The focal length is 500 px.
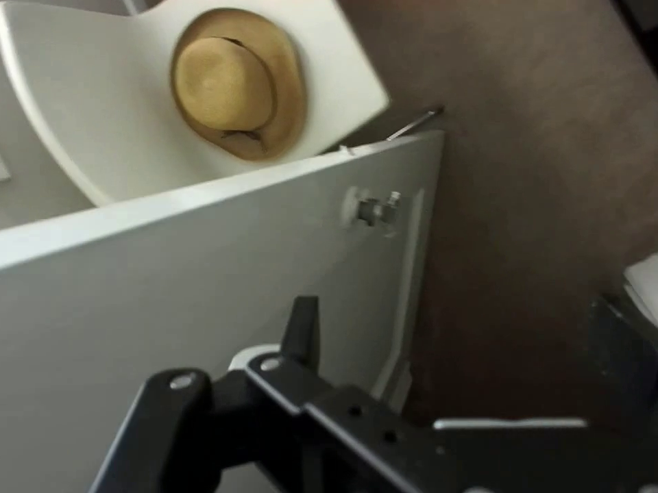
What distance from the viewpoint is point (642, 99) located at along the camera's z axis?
130.4 centimetres

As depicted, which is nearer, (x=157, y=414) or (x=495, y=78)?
(x=157, y=414)

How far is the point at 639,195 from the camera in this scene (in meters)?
1.364

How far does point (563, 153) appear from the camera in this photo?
1403mm

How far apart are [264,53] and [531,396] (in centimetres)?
132.3

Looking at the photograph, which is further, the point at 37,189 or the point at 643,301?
the point at 643,301

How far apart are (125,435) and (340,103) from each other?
1016 millimetres

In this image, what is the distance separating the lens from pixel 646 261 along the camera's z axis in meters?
1.386

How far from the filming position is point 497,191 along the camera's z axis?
1.491m

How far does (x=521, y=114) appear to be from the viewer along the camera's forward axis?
141.5cm

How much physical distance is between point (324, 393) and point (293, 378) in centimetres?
1.4

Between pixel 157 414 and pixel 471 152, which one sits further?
pixel 471 152

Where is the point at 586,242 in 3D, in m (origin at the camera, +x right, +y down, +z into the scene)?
(0.761, -0.013, 1.442)

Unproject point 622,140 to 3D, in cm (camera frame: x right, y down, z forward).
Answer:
(81.2, -29.3, 134.4)

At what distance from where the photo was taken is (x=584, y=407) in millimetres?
1566

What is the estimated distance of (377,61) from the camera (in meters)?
1.519

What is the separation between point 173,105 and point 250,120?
20.0 cm

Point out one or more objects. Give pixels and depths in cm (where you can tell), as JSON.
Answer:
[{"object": "door", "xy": [214, 246]}, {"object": "white chair", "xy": [90, 88], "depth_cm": 96.2}, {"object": "straw hat", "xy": [228, 86], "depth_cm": 101.2}]
